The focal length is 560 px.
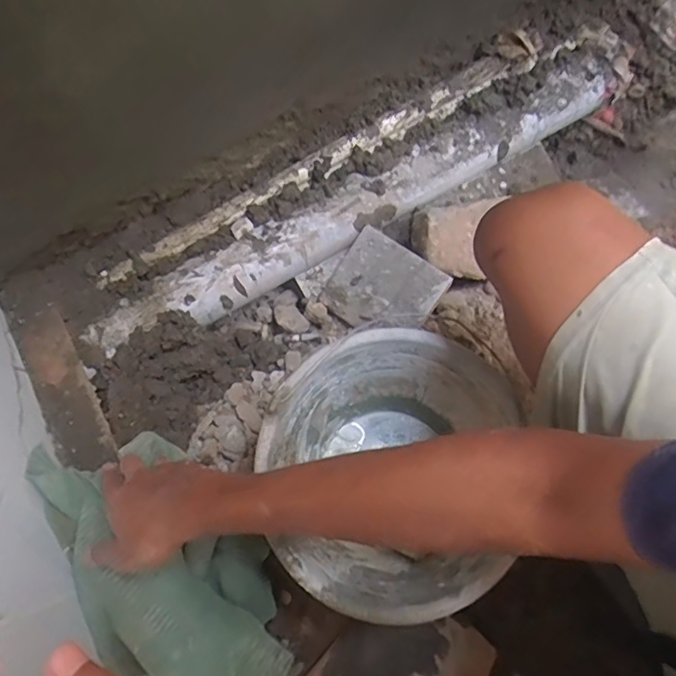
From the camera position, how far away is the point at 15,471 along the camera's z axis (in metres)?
0.525

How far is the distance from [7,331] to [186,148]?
303 millimetres

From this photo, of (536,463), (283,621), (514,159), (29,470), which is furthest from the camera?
(514,159)

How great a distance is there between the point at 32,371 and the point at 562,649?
2.231 feet

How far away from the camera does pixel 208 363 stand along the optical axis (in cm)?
69.0

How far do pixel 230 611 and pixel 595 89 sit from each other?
0.798 meters

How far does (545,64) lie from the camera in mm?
757

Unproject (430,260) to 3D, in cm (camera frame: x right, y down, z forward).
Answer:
(11.5, -9.6, 69.2)

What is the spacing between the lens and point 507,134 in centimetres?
74.4

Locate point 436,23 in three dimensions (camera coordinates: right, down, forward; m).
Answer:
(0.118, -0.380, 0.672)

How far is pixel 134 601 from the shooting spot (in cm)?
51.5

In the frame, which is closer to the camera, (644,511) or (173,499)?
(644,511)

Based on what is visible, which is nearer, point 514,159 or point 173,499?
point 173,499

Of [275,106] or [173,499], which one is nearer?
[173,499]

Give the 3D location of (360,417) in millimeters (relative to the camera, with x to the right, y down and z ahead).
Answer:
(27, 95, 669)

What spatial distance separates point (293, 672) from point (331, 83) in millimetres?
666

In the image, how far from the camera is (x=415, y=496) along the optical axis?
0.360 meters

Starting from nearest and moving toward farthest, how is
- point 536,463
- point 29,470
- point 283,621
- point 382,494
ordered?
point 536,463
point 382,494
point 29,470
point 283,621

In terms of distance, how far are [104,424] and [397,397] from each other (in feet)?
1.113

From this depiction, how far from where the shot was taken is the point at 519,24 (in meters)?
0.746

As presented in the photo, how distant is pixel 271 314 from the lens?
76.9 centimetres

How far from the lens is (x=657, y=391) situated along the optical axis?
1.212 feet

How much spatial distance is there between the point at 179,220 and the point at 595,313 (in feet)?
1.690
